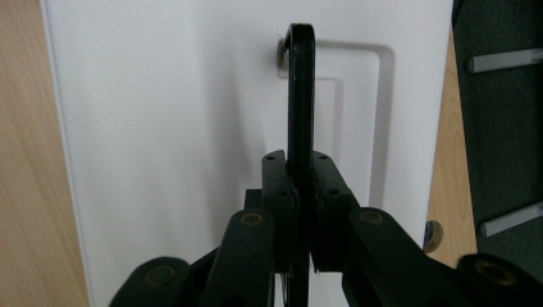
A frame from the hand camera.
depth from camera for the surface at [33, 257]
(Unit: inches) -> The camera is 10 inches from the surface at [33, 257].
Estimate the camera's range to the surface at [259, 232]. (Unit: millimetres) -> The surface at [259, 232] sits about 65 millimetres away.
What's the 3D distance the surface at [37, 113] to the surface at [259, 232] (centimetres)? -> Somewhere around 29 centimetres.
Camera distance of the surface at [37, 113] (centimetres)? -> Approximately 25 centimetres.
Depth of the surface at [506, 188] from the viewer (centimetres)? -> Close to 144 centimetres.
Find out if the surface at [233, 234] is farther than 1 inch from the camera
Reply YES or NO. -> YES.
